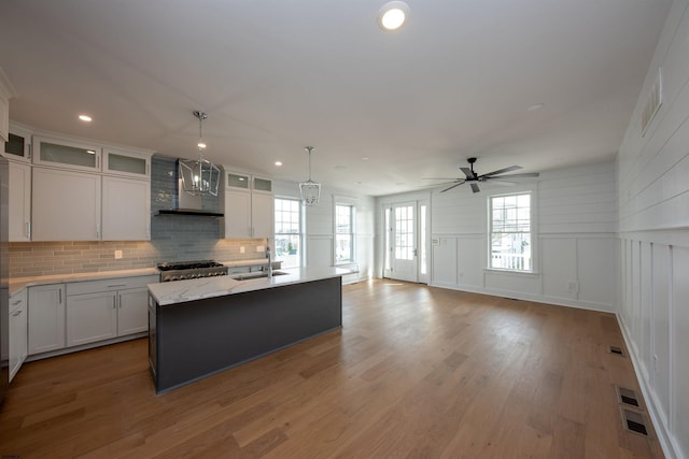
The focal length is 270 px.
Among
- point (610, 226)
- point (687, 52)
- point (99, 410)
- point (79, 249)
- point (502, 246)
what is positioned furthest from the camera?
point (502, 246)

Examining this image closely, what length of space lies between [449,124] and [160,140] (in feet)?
11.9

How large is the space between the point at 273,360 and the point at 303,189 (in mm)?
2212

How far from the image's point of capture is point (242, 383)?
2.59 metres

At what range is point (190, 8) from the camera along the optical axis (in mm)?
1487

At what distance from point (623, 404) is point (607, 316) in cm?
307

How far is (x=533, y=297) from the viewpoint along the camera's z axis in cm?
551

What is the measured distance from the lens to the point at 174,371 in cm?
250

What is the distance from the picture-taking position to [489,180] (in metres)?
4.57

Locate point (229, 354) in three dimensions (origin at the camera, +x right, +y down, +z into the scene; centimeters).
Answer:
(-123, 134, 286)

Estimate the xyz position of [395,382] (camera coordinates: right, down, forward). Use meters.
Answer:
(0.50, 1.50, 2.61)

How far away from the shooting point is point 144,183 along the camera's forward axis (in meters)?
3.94

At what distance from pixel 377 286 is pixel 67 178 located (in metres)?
6.16

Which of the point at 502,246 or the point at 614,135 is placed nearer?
the point at 614,135

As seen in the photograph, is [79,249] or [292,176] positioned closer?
[79,249]

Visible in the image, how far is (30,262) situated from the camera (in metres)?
3.35

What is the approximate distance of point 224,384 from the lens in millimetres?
2570

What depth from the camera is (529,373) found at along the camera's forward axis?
2.75 meters

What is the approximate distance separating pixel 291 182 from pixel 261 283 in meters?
3.67

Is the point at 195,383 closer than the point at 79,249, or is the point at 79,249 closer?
the point at 195,383

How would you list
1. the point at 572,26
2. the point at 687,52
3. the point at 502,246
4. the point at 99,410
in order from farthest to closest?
1. the point at 502,246
2. the point at 99,410
3. the point at 572,26
4. the point at 687,52

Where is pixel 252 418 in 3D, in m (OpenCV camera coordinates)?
(-0.73, 1.50, 2.10)

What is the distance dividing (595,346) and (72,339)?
21.2ft
